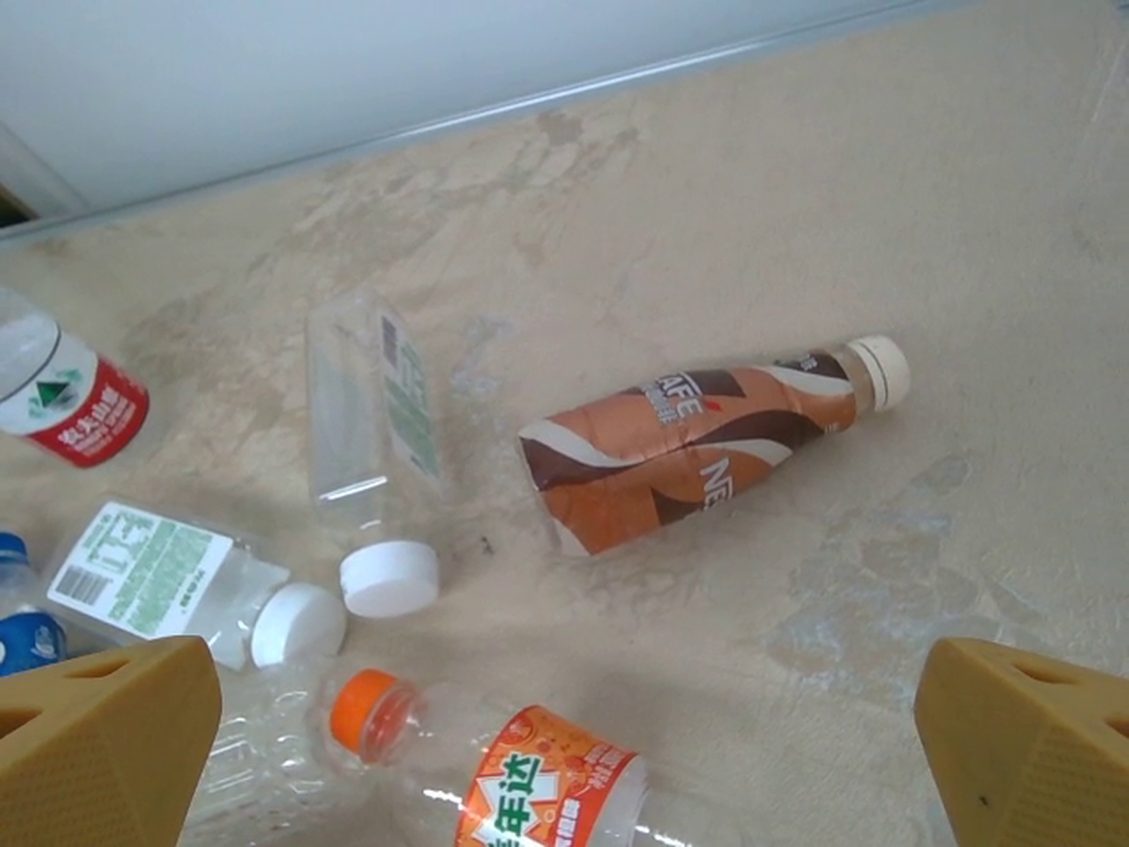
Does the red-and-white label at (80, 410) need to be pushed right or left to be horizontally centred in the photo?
Right.
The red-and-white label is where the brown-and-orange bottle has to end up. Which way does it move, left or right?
Left.
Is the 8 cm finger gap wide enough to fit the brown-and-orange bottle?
Yes.
